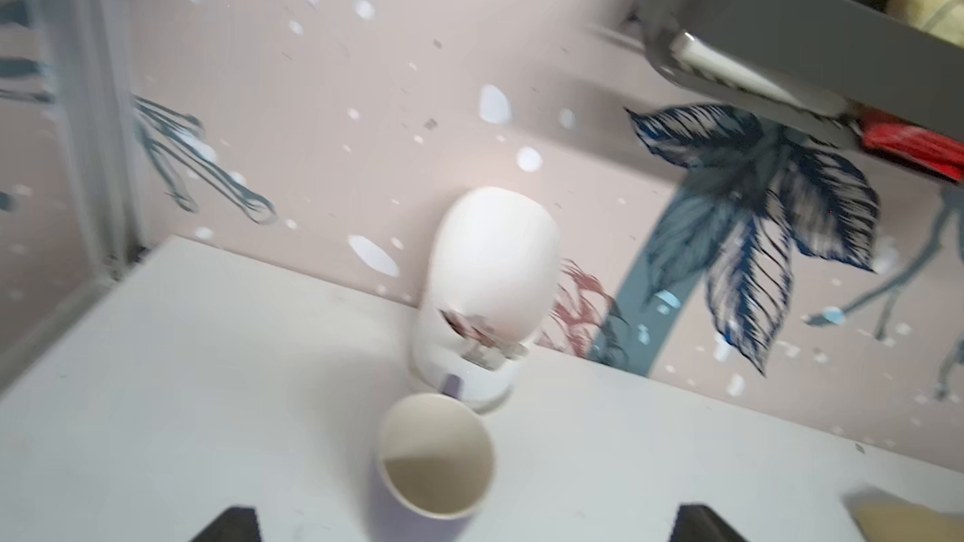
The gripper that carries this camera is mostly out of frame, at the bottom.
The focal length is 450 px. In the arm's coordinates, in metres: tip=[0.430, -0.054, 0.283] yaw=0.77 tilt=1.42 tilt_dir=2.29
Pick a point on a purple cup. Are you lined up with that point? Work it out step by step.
Purple cup: at (436, 467)
Where the gripper would land, going straight down: below the image
Offset right in the image ≈ 0.041 m
Offset up in the image ≈ 0.148 m
Image right, in the arm's axes = (cos(yaw), sin(yaw)) = (cos(0.77), sin(0.77)) = (0.718, 0.696)
Image up, in the arm's axes = (-sin(yaw), cos(yaw)) = (-0.696, 0.718)
Move = offset right × image right + offset up × image up = 0.041 × (0.718, 0.696) + 0.148 × (-0.696, 0.718) = (-0.074, 0.135) m
New position = tip + move = (0.430, -0.054) + (-0.074, 0.135) = (0.356, 0.081) m
Distance to move = √((-0.074)² + 0.135²) = 0.154 m
Lined up (within 0.02 m)? 0.154 ≥ 0.02, so no
